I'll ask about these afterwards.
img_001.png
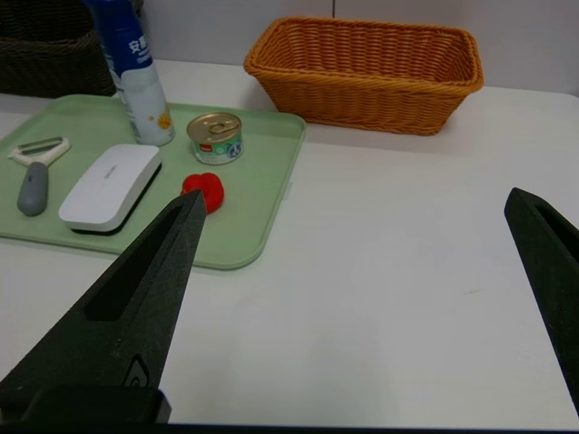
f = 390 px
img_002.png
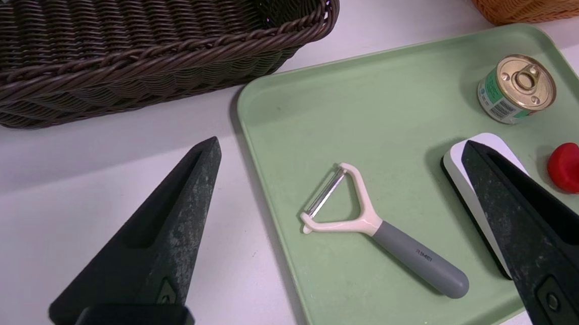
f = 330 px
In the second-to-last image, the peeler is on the left.
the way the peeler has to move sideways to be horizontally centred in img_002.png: left.
